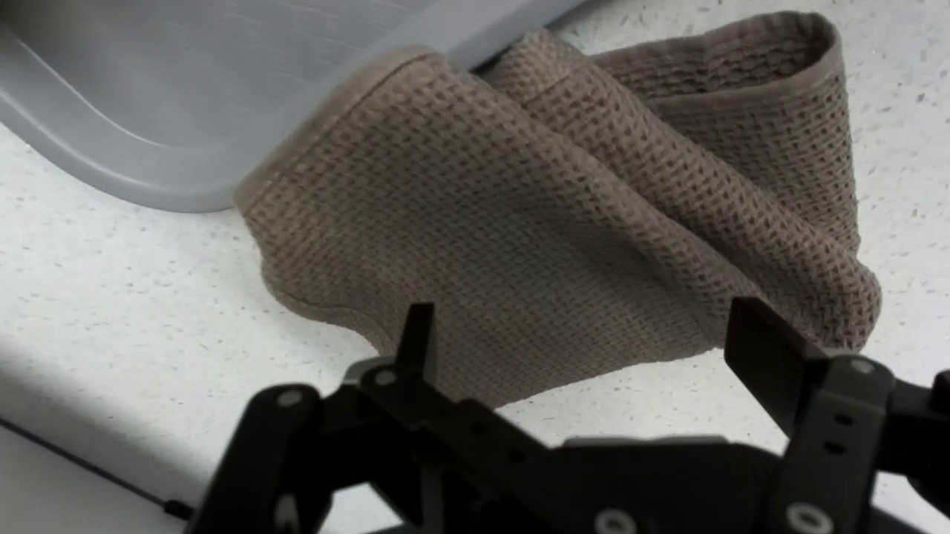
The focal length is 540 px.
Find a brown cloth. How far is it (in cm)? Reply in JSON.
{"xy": [572, 195], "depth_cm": 16.5}
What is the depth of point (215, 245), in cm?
24.3
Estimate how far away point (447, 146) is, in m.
0.162
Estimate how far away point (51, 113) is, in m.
0.194
